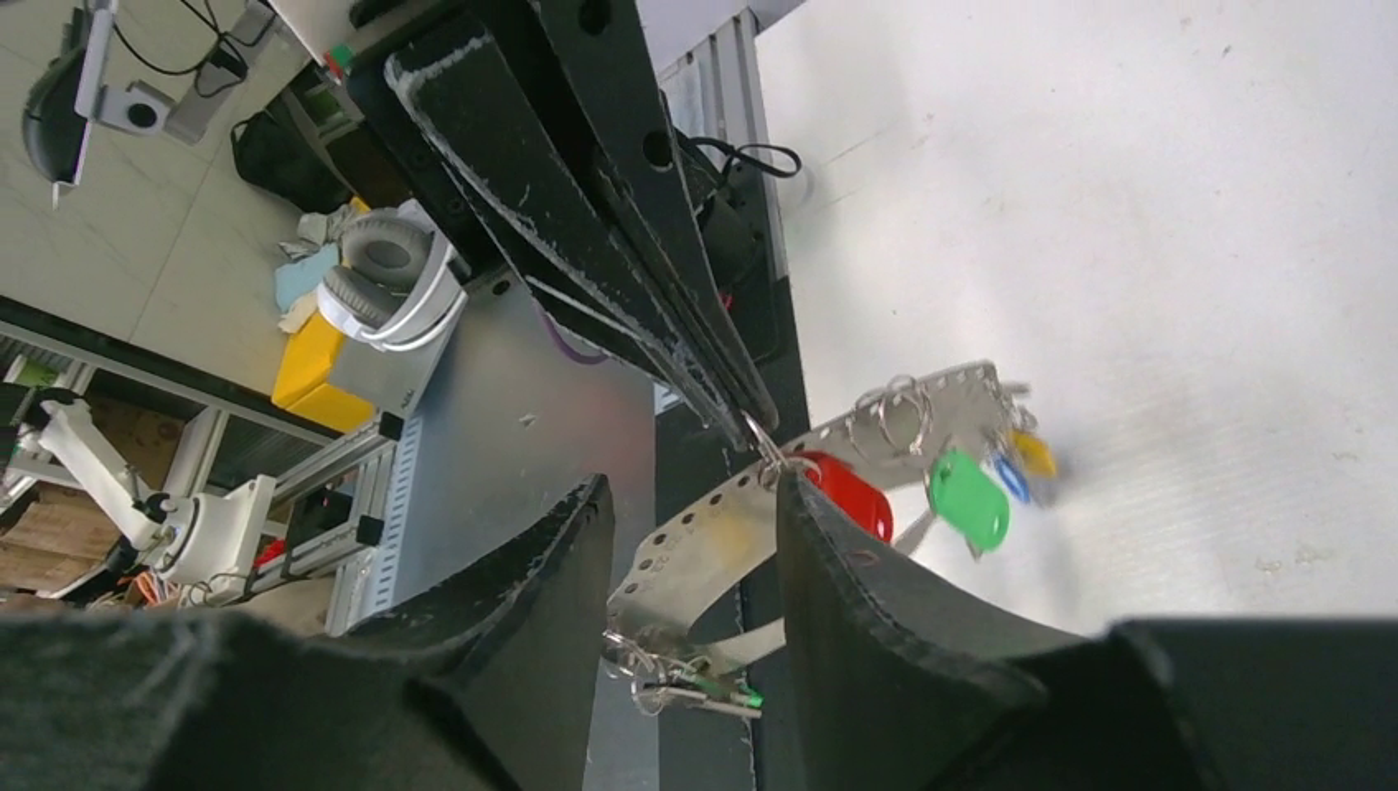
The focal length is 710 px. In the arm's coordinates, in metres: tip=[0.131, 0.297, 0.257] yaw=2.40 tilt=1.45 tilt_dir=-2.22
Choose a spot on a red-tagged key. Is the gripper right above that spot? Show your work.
Red-tagged key: at (876, 511)
Where the gripper would land: (1035, 661)
Error right in the image: about 0.004 m
Error up in the image: about 0.020 m
Image right, in the arm's axes = (cos(yaw), sin(yaw)) = (cos(2.40), sin(2.40)) = (-0.737, 0.675)
Image up, in the arm's axes = (-sin(yaw), cos(yaw)) = (-0.675, -0.737)
Move = error right * image right + error up * image up = 0.004 * (-0.737, 0.675) + 0.020 * (-0.675, -0.737) = (-0.016, -0.012) m
Target = tip + move = (0.131, 0.297) + (-0.016, -0.012) = (0.115, 0.285) m
Distance to move = sqrt((-0.016)^2 + (-0.012)^2) = 0.02000 m
Lined up (within 0.02 m)? 0.02000 >= 0.02, so no
